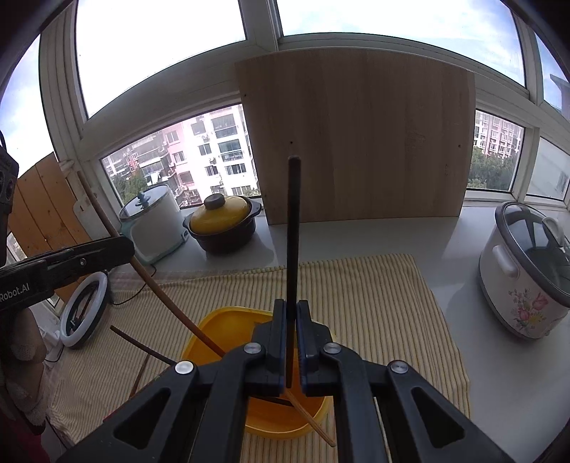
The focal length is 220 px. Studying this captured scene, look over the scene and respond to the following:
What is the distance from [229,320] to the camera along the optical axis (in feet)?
0.749

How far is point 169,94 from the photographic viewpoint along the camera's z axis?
1.223ft

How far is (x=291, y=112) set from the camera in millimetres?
386

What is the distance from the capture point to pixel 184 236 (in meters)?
0.570

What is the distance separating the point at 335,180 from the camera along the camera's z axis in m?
0.475

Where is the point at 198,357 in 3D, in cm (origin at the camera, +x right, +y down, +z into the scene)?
(-9.4, 11.6, 19.8)

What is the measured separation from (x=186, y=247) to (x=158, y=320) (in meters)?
0.230

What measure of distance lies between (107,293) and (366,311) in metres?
0.591

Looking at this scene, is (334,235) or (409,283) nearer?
(409,283)

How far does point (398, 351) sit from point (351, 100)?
0.462 m

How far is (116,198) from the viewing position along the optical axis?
636mm

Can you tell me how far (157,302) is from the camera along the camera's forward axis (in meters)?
0.415

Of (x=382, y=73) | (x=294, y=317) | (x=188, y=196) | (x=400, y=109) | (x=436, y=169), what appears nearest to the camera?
(x=294, y=317)

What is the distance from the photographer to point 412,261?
1.292 feet

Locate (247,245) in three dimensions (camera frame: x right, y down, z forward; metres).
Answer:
(-0.095, -0.006, 0.520)

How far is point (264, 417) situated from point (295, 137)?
50.2 centimetres

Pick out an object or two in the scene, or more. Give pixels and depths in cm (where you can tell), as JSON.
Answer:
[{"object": "dark chopstick", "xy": [139, 344]}, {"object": "black chopstick", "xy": [294, 232]}, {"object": "container", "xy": [217, 328], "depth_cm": 22.5}]

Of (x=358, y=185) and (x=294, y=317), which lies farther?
(x=358, y=185)
